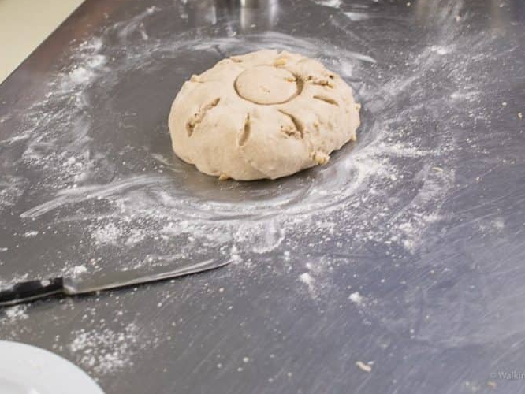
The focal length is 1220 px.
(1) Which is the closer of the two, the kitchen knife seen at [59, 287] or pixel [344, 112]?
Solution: the kitchen knife seen at [59, 287]
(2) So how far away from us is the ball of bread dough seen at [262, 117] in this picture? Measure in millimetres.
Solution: The camera is 1387 mm from the ball of bread dough seen at [262, 117].
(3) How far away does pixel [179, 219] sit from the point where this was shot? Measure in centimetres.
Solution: Close to 131 cm.
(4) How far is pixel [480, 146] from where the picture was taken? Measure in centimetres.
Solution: 139 cm or so.
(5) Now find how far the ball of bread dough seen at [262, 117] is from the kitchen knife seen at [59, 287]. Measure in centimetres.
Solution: Just about 32 cm.
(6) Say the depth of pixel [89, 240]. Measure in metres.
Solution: Approximately 1.29 m.
